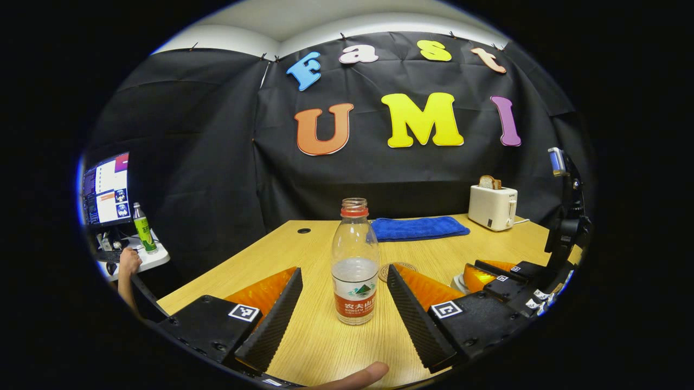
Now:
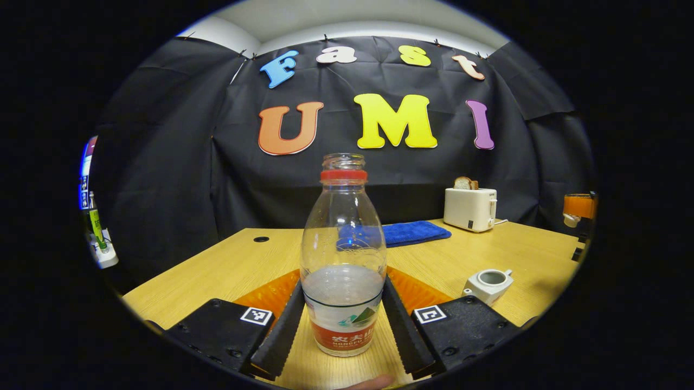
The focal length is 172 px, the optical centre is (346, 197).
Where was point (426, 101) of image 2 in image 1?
[451, 98]
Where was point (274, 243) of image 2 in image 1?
[315, 234]
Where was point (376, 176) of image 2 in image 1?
[405, 173]
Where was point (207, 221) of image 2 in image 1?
[254, 215]
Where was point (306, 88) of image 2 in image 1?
[334, 90]
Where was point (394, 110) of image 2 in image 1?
[420, 109]
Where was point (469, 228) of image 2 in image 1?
[489, 227]
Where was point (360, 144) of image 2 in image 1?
[390, 143]
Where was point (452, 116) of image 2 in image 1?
[478, 112]
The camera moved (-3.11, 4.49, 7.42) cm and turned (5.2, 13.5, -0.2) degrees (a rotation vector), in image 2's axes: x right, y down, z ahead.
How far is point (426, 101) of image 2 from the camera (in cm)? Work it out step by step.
Match in image 1: (451, 98)
Lens distortion: too large to triangulate
Estimated depth ≈ 61.0 cm
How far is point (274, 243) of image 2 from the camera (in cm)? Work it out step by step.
Match in image 1: (315, 234)
Lens distortion: too large to triangulate
Estimated depth ≈ 46.0 cm
